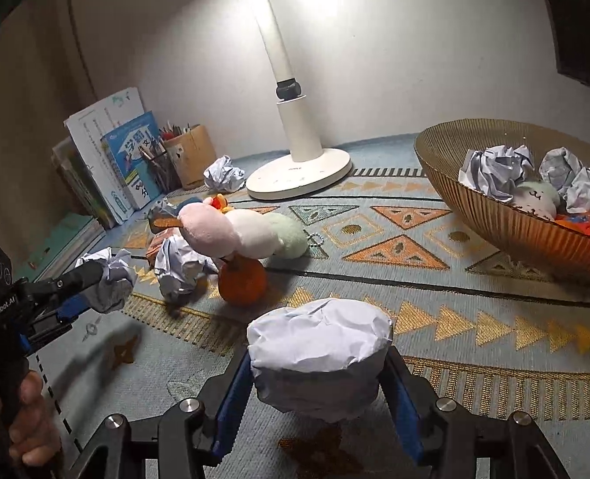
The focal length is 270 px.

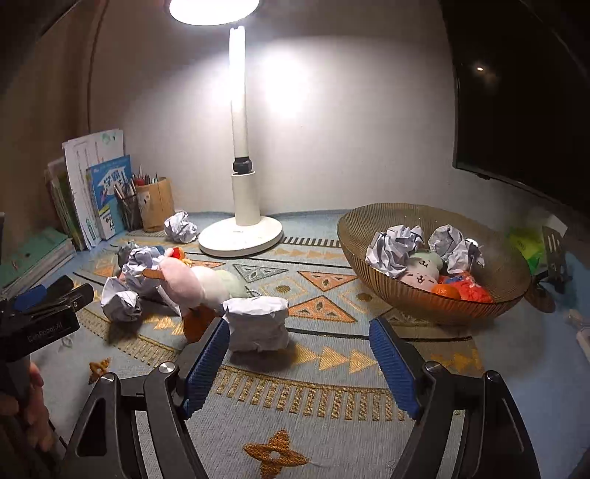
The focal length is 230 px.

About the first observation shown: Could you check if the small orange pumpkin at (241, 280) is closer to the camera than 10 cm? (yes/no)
No.
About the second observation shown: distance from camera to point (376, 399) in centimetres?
I'd say 15.0 cm.
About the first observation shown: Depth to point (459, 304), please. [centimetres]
It's roughly 15.1 cm from the lens.
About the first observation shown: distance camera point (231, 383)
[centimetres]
Somewhere near 8.1 cm.
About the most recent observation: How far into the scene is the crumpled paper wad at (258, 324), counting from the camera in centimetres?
The depth is 17.4 cm.
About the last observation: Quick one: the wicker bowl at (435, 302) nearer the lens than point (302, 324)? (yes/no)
Yes.
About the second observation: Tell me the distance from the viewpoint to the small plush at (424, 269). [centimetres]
I'd estimate 25.2 cm.
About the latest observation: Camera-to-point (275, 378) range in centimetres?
It's roughly 17.5 cm from the lens.
